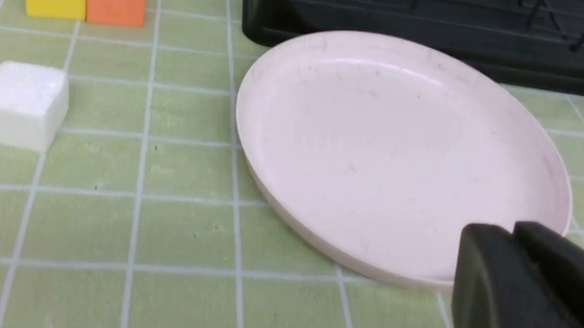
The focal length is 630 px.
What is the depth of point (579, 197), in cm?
37.8
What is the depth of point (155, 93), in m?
0.374
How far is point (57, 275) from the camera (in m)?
0.275
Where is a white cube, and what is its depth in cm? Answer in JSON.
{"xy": [22, 105], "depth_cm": 30.8}
